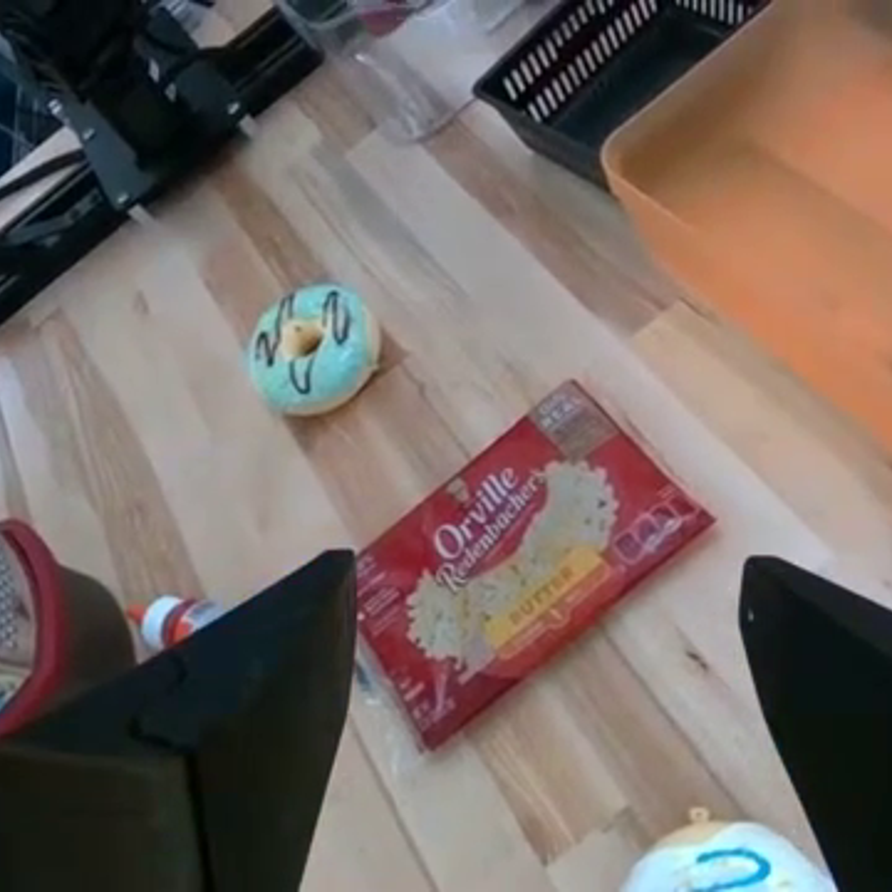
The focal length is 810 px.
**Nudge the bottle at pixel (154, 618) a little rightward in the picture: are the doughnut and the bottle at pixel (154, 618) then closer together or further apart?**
Closer together.

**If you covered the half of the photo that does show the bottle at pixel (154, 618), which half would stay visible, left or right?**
Right.

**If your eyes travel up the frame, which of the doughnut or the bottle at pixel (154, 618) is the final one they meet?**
The doughnut.

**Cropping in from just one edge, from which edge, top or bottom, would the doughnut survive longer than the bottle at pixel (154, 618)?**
Bottom.

